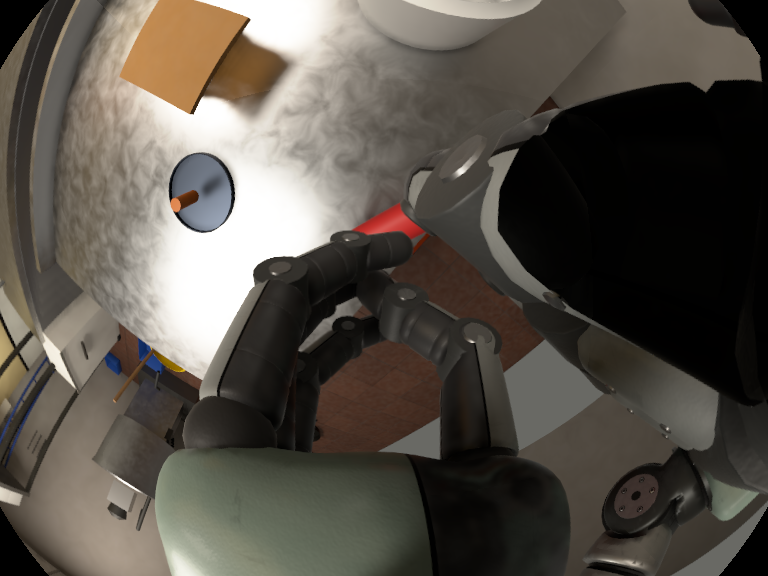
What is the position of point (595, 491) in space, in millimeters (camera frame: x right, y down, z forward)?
(2770, 2666, 1949)

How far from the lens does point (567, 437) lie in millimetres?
2824

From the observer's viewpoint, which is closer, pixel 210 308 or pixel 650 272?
pixel 650 272

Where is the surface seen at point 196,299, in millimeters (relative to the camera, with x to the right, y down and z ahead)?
(-505, 31, 595)

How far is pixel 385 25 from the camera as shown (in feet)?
0.899

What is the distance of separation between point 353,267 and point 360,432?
3.010 metres

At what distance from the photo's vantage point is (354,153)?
1.440 feet

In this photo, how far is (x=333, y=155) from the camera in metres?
0.439

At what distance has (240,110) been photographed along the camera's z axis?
37.4 cm

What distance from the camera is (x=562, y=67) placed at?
0.323 m

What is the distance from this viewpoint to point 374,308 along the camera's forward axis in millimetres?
116

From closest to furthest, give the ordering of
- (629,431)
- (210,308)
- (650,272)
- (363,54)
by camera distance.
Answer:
(650,272) < (363,54) < (210,308) < (629,431)

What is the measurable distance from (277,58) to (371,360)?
6.343ft

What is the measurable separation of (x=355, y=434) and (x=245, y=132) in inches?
117.13

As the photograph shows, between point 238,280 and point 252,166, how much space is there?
10.67 inches

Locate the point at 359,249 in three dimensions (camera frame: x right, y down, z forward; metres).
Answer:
(-0.009, -0.014, 0.096)

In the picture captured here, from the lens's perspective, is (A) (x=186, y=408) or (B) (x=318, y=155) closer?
(B) (x=318, y=155)

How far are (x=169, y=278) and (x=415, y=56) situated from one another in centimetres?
77.1

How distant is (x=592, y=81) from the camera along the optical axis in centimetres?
64.0

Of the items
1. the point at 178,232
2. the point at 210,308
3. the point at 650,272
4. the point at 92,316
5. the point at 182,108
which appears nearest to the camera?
the point at 650,272

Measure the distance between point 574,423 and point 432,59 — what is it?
173.85 inches

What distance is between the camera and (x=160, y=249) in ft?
1.678

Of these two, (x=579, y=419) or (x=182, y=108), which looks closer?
(x=182, y=108)
